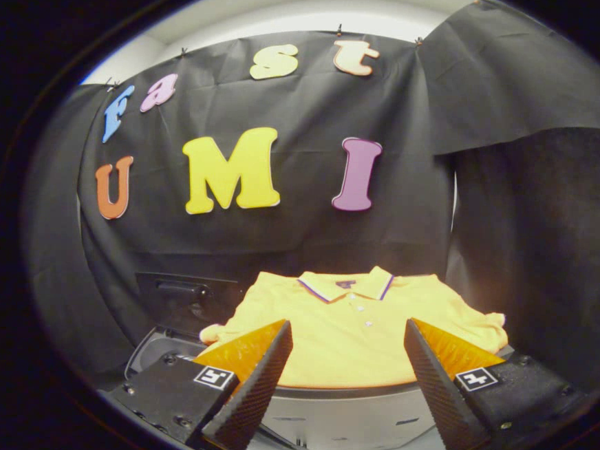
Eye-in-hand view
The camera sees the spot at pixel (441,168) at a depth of 62.2 cm.
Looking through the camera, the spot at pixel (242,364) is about 8.5 cm away.
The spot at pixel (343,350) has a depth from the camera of 20.4 cm.
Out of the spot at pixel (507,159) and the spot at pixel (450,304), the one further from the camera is the spot at pixel (507,159).
